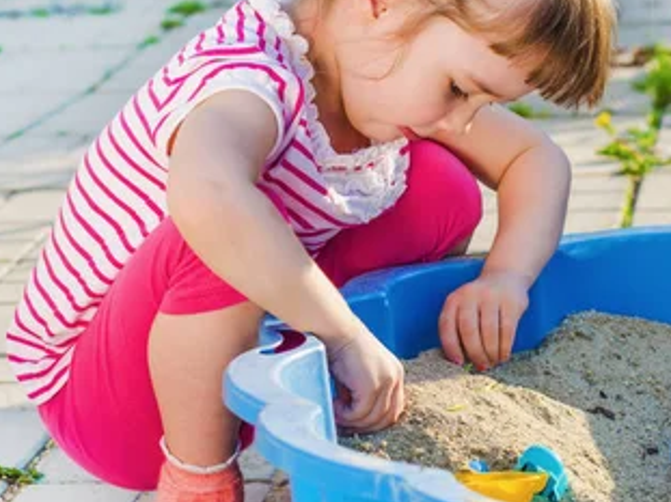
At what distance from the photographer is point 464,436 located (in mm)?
2128

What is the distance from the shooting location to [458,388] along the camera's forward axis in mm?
2258

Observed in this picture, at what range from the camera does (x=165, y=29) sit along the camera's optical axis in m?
5.36

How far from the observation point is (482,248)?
327cm

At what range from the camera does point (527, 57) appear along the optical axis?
2.06 metres

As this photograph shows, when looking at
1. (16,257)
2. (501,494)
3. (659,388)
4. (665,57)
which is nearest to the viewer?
(501,494)

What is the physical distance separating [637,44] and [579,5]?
278 centimetres

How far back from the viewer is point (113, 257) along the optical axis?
2.28m

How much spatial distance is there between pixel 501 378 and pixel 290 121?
0.46 meters

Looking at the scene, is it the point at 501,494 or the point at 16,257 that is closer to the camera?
the point at 501,494

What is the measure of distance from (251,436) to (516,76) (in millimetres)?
590

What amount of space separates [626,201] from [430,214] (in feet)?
3.82

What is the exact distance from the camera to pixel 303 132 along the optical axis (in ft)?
7.17

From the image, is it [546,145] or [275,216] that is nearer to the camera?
[275,216]

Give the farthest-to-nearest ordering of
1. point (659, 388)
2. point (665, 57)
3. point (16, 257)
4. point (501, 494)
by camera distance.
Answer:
point (665, 57)
point (16, 257)
point (659, 388)
point (501, 494)

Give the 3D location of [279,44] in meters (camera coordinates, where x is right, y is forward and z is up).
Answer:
(-0.06, 2.19, 0.24)

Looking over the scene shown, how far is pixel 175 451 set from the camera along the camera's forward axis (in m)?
2.19

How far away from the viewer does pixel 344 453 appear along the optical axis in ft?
5.54

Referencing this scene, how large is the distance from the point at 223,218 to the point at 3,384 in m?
0.98

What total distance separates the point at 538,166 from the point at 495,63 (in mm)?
400

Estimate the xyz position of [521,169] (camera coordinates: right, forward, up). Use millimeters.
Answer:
(238, 2443, 105)

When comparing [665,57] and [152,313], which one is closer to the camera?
[152,313]

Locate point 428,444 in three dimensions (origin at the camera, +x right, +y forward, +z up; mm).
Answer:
(102, 2103, -213)
